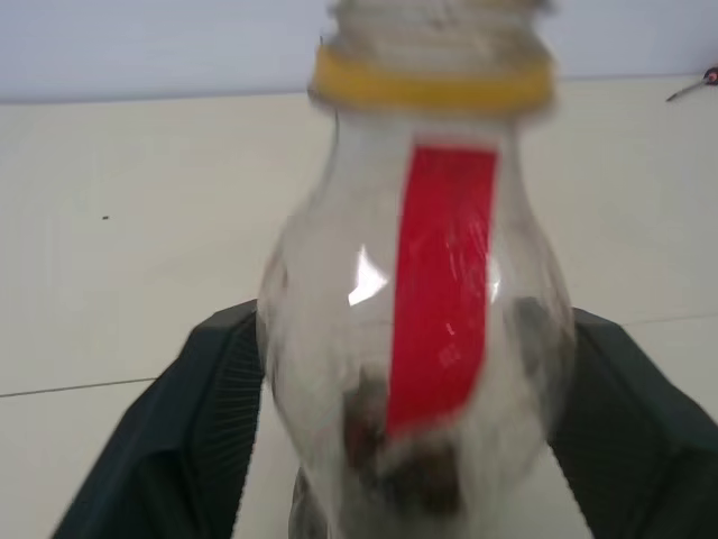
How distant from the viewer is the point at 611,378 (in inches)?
2.70

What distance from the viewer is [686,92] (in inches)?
20.64

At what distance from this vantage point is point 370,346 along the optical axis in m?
0.074

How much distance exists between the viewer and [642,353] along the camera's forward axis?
0.234 ft

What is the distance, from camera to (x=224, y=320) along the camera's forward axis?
0.082 meters

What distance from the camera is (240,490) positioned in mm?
76

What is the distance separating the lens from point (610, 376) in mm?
69

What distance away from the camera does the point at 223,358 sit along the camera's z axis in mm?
73

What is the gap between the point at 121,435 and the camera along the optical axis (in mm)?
61

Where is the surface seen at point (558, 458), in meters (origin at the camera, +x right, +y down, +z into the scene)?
(0.037, 0.034, 0.080)
